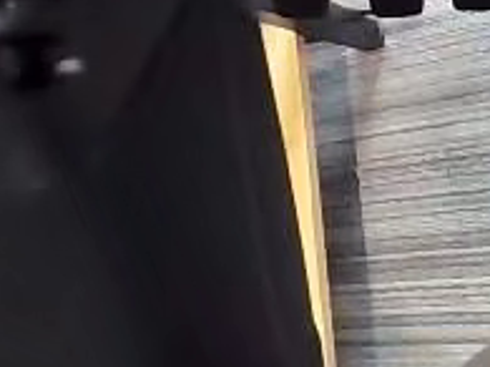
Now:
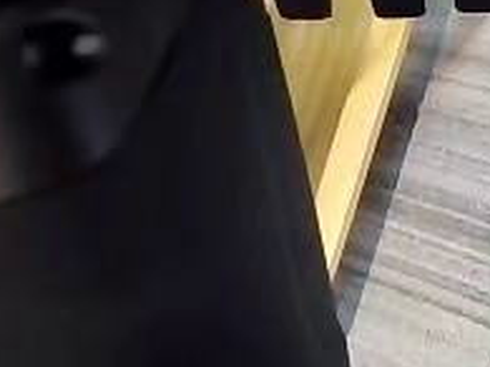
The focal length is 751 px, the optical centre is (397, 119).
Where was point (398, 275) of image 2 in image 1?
[400, 328]
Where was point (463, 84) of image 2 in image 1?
[385, 133]
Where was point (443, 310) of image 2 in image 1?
[451, 343]
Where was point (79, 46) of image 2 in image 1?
on the gripper
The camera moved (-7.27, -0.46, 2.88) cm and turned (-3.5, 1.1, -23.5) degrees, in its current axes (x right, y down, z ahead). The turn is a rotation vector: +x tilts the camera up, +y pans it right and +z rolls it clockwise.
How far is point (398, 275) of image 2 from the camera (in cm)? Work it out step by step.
Same point in image 1: (400, 328)
Lens distortion: small
Corrected for the turn = (400, 328) rotated by (3.5, -1.1, 23.5) degrees = (313, 262)
Shift in x = 313 − 398 = -85 px
Pixels from centre = 313 − 397 = -84 px
Depth = (focal length × move right − pixels from centre × move ahead) / shift = (751 × (-7.27) − (-84) × 2.88) / (-85) = (-5459.77 − (-241.92)) / (-85) = -5217.85 / (-85) = 61.4 cm
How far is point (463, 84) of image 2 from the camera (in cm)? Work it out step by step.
Same point in image 1: (385, 133)
Lens distortion: small
Corrected for the turn = (385, 133) rotated by (3.5, -1.1, 23.5) degrees = (376, 79)
Shift in x = 376 − 463 = -87 px
Pixels from centre = 376 − 397 = -21 px
Depth = (focal length × move right − pixels from centre × move ahead) / shift = (751 × (-7.27) − (-21) × 2.88) / (-87) = (-5459.77 − (-60.48)) / (-87) = -5399.29 / (-87) = 62.1 cm
